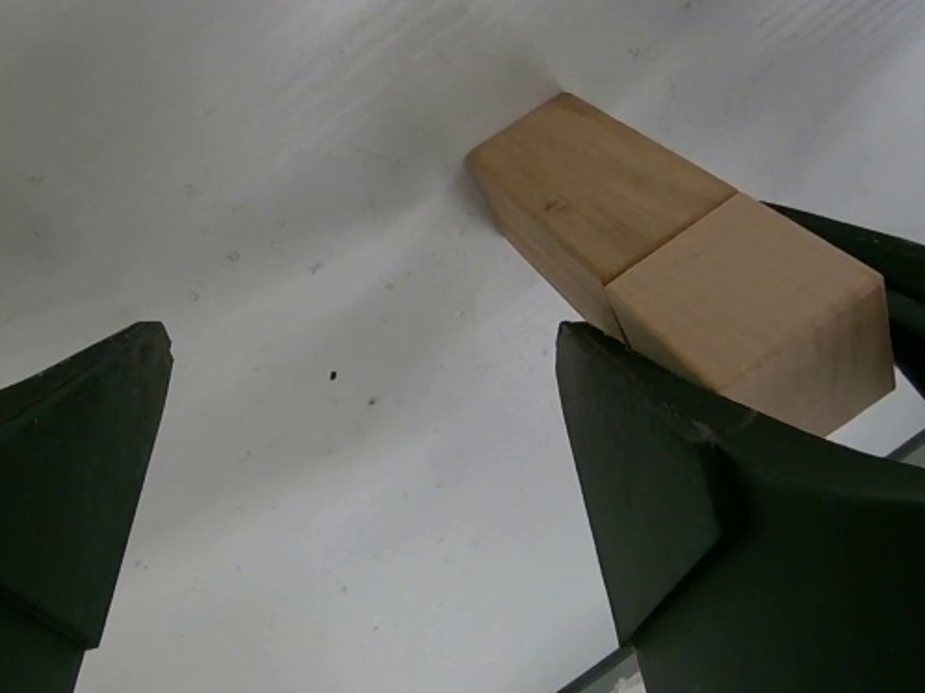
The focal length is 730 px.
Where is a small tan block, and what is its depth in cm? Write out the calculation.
Location: (749, 307)
Opposite edges: (655, 251), (890, 390)
Size in pixels = √((890 - 655)² + (390 - 251)²) = 273 px
Real size ≈ 4.3 cm
Distance from the camera = focal length · real size / size in pixels = 730 · 4.3 / 273 = 11.5 cm
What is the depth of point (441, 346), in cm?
20.3
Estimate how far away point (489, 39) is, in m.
0.162
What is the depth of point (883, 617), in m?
0.056
